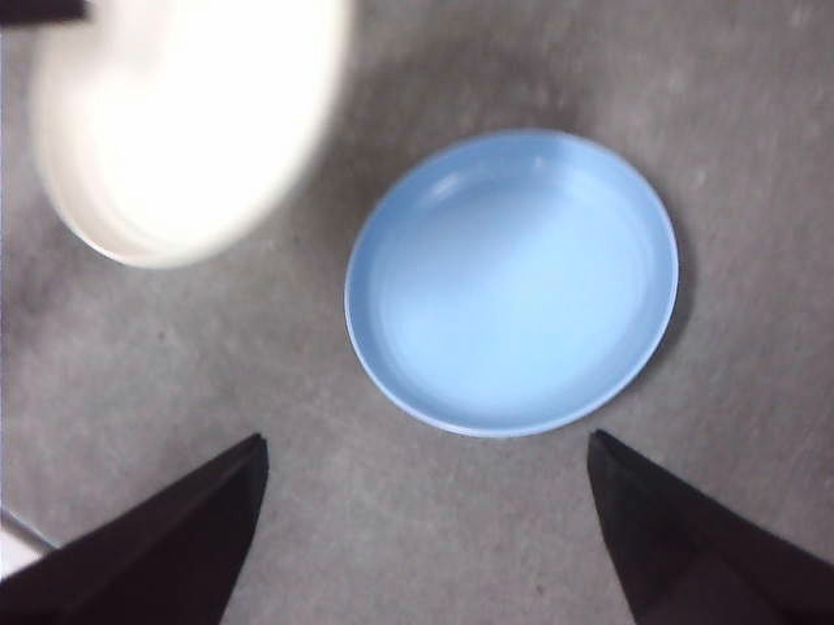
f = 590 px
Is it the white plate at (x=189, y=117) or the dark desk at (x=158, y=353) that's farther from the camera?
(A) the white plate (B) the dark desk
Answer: (B) the dark desk
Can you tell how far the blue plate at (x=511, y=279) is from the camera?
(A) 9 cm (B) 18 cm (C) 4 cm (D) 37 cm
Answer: (D) 37 cm
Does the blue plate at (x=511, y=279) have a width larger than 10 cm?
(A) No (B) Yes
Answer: (B) Yes
